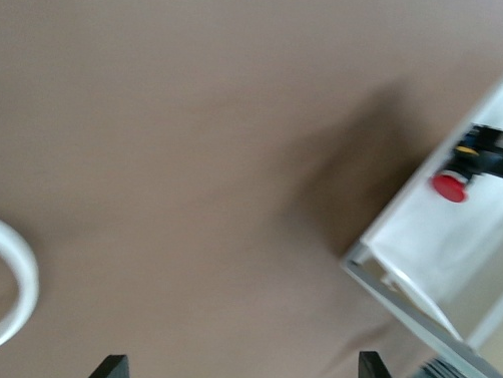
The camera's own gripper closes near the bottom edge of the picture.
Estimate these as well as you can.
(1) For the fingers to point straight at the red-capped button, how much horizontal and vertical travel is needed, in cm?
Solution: Right 19.3 centimetres, up 6.7 centimetres
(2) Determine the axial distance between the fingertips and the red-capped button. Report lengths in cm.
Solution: 23.1 centimetres
